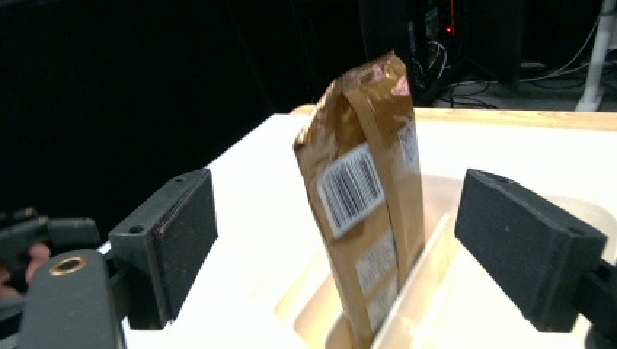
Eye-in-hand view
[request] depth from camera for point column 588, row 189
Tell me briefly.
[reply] Roughly 11.1 inches.
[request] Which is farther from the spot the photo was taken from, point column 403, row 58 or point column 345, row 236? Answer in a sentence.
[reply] That would be point column 403, row 58.
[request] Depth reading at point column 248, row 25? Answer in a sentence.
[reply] I'd say 52.3 inches.
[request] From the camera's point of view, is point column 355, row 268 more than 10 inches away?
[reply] No
